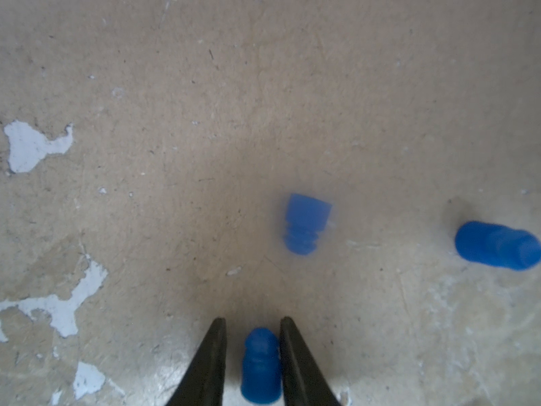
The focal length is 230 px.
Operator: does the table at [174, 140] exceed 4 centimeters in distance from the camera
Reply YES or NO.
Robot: YES
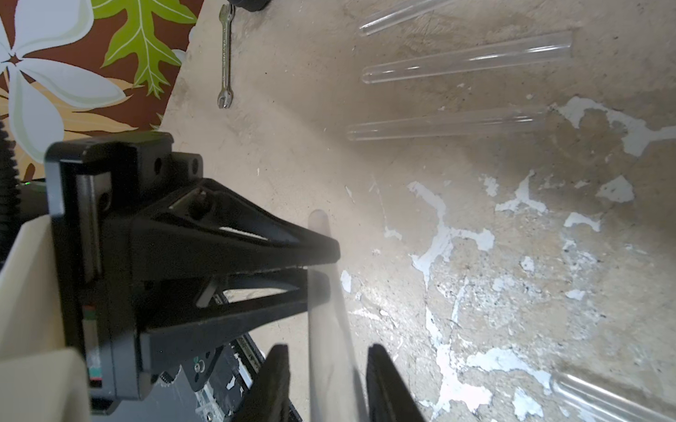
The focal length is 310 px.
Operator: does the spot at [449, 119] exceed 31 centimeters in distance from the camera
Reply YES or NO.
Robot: NO
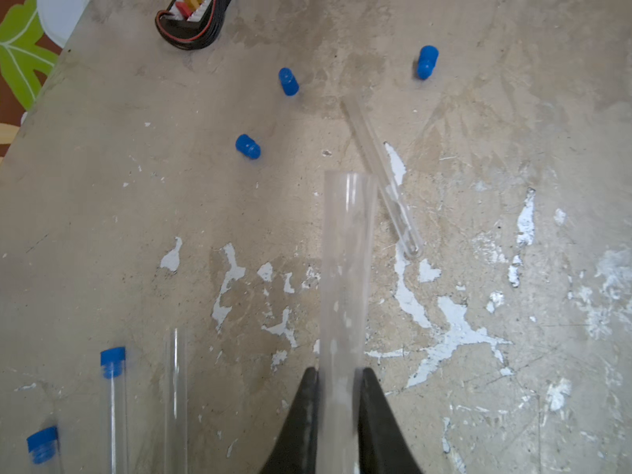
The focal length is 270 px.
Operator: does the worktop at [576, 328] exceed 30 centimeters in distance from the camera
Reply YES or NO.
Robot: NO
